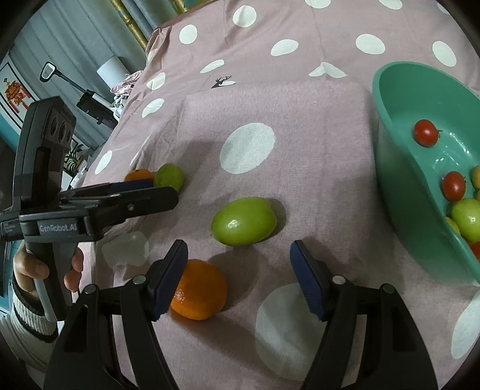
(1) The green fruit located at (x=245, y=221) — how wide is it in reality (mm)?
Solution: 34 mm
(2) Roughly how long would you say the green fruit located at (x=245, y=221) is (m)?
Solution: 0.050 m
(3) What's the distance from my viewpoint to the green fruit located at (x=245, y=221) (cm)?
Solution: 12.7 cm
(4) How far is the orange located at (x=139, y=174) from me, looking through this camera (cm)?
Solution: 19.9 cm
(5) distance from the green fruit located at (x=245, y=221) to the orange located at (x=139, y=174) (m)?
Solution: 0.153 m
